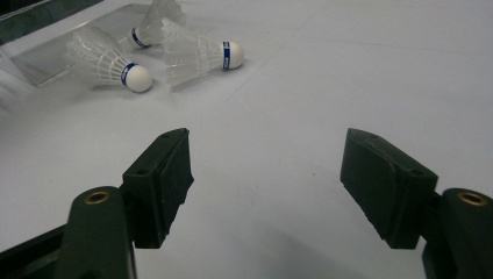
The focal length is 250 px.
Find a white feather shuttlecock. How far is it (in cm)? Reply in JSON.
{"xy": [195, 55], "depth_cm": 23.3}
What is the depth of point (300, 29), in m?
0.304
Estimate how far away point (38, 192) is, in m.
0.180
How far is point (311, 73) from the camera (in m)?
0.234
